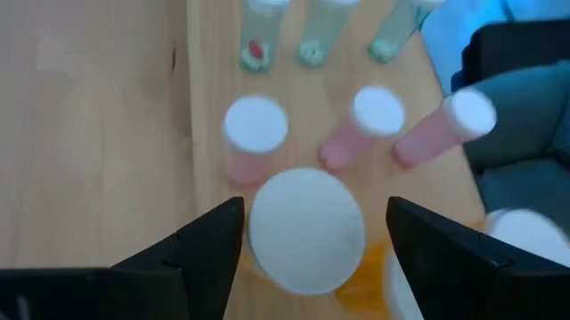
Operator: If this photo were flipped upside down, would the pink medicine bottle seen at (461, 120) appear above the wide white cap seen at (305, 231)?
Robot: no
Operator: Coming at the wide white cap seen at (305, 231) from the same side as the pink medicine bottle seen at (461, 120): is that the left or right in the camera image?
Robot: right
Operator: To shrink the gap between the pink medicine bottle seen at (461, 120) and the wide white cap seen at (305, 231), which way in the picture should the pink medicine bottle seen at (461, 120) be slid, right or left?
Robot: left
